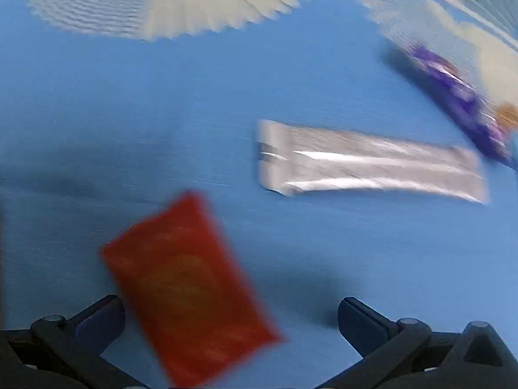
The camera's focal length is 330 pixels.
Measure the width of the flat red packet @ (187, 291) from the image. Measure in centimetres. I'd put it at 5.3 centimetres.
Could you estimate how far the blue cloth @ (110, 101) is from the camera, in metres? Estimated at 0.167 metres.
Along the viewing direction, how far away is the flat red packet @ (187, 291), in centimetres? Depth: 14.6 centimetres.
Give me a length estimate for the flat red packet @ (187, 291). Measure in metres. I make the flat red packet @ (187, 291) about 0.081 metres.
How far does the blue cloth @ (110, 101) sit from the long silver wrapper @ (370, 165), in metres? Roughly 0.150 metres.
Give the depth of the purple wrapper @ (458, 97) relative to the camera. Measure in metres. The depth is 0.181 metres.
